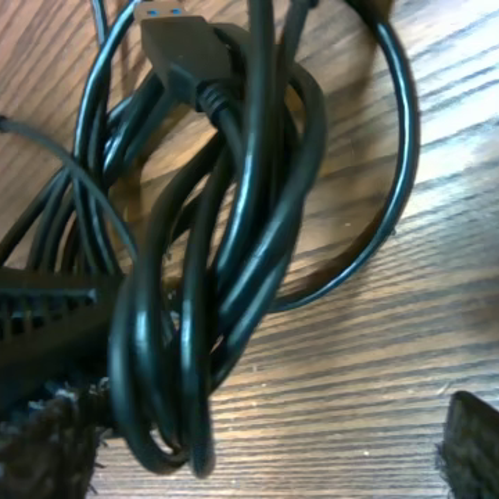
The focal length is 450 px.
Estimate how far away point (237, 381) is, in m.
0.162
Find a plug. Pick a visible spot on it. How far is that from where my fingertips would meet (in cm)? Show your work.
Where the fingertips would meet: at (279, 412), depth ≈ 9.5 cm
Plug: at (187, 53), depth ≈ 11.4 cm
Ahead = object depth − fingertip depth = 11.4 − 9.5 = 1.9 cm
Right of the fingertips ≈ -2.3 cm
Down from the fingertips ≈ -8.4 cm
Straight-line distance = √(ahead² + right² + down²) = √(1.9² + (-2.3)² + (-8.4)²) = 8.9 cm
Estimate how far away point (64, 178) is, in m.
0.174
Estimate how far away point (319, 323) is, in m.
0.142
